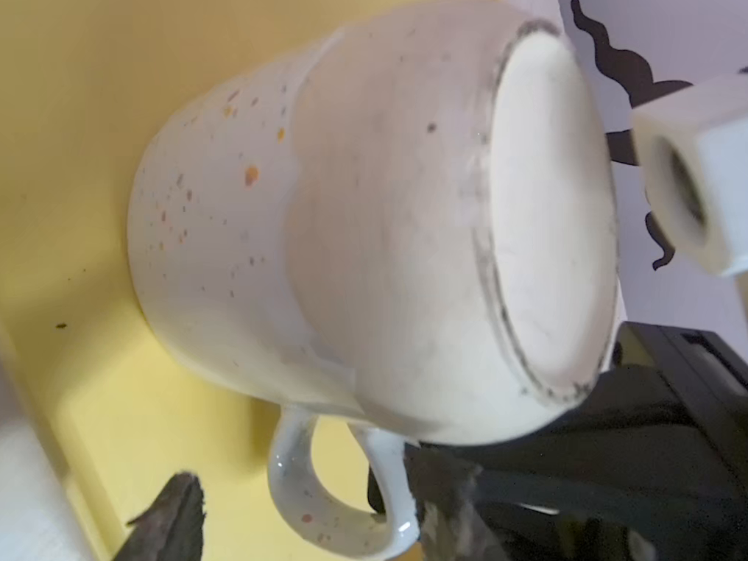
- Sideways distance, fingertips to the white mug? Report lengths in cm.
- About 2.2 centimeters right.
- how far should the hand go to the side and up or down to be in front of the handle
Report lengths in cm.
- Move 1.5 centimeters right and 4.0 centimeters down.
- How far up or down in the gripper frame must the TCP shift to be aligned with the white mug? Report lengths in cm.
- It's 6.5 centimeters up.
